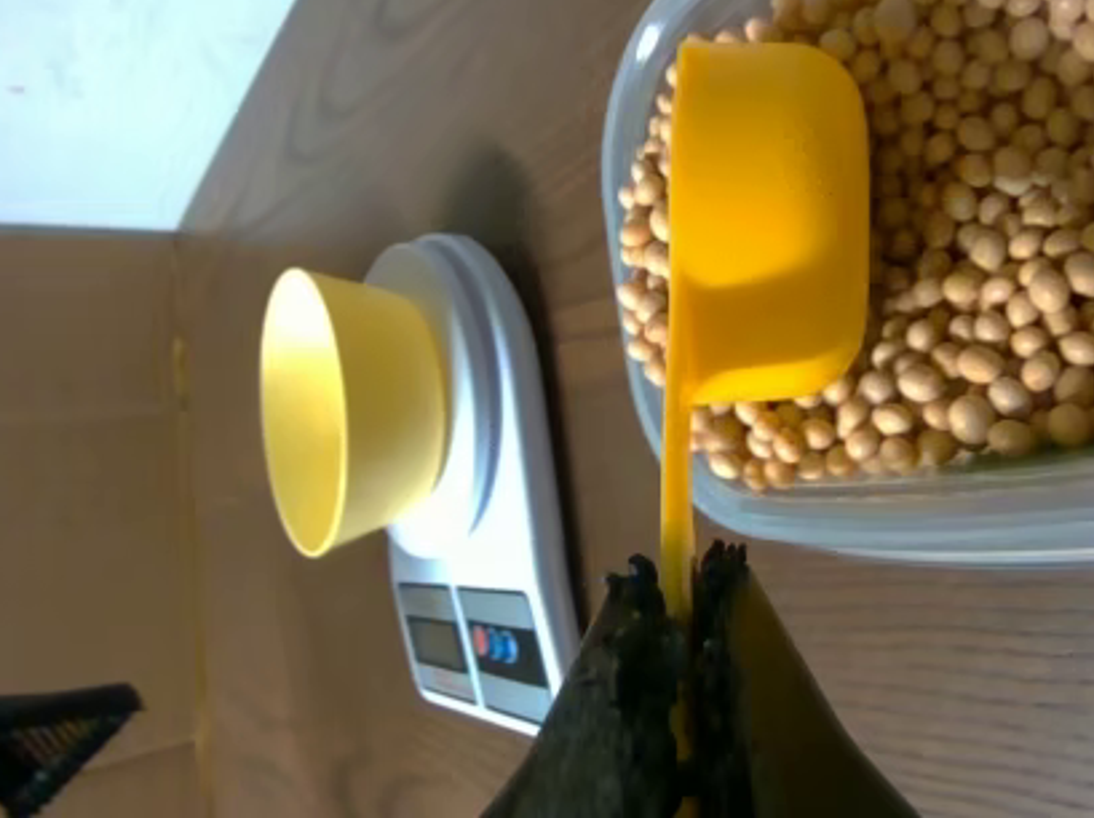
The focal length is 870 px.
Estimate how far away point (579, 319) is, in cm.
34.4
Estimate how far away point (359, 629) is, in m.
0.558
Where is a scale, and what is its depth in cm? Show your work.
Position in the image: (480, 546)
Opposite edges: (430, 235), (501, 725)
Apparent span = √((501 − 430)² + (725 − 235)²) = 495 px
True span ≈ 21.5 cm
Distance = focal length × true span ÷ apparent span = 870 × 21.5 ÷ 495 = 37.8 cm
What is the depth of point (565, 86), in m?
0.348
